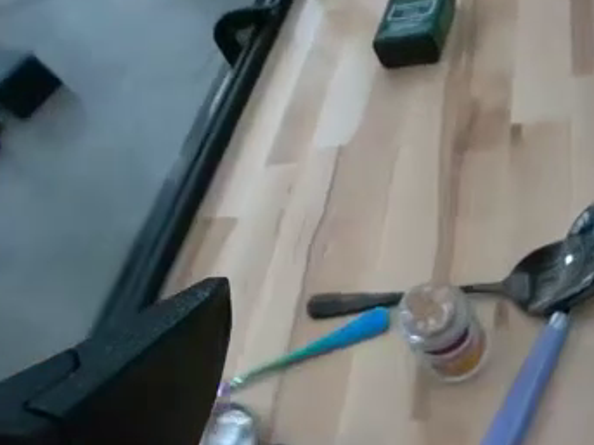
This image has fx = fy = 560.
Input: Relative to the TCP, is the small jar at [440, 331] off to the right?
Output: yes
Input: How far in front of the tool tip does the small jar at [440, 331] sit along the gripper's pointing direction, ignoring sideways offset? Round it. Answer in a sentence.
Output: Depth-wise, along the approach, the small jar at [440, 331] lies in front of the fingers by 0.15m.
